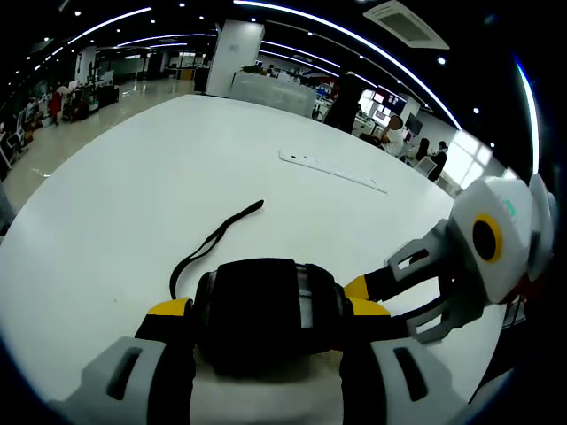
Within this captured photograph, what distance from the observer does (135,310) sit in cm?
11.0

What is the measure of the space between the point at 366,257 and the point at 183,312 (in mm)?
233

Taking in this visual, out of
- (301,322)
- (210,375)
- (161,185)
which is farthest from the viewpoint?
(161,185)

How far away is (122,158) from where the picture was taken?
236 millimetres

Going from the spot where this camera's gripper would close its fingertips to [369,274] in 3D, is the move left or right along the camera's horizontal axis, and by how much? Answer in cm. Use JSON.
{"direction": "right", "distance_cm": 7.4}

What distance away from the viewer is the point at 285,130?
1.819 feet

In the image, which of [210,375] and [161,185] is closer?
[210,375]

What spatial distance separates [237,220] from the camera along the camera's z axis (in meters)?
0.218

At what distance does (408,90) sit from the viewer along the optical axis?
12.948ft

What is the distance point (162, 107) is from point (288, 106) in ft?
2.106

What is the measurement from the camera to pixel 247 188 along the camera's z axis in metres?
0.268

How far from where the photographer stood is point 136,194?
0.194 meters

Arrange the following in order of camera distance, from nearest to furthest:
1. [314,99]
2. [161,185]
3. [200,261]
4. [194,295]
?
[194,295]
[200,261]
[161,185]
[314,99]

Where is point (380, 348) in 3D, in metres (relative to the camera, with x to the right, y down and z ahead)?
(0.041, 0.050, 0.052)

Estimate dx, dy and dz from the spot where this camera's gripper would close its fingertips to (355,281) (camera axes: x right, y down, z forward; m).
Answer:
(0.062, -0.009, 0.023)

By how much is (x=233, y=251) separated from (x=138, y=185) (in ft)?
0.550

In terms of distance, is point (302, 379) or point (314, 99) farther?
point (314, 99)

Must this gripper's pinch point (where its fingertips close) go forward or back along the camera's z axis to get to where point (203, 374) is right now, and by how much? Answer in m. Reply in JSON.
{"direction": "back", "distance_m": 0.020}

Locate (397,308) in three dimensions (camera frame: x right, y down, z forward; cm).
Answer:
(15.6, 11.2, 18.5)

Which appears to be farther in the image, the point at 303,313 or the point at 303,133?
the point at 303,133

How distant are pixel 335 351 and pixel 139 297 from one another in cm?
17.8

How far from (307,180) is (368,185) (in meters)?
0.197

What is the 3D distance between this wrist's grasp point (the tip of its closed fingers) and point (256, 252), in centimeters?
8.4

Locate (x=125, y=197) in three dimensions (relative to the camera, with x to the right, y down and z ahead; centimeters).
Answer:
(-19.3, -3.0, 18.3)

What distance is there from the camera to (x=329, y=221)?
26.7 cm

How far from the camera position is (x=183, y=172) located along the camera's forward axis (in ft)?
0.832

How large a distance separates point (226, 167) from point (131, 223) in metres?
0.175
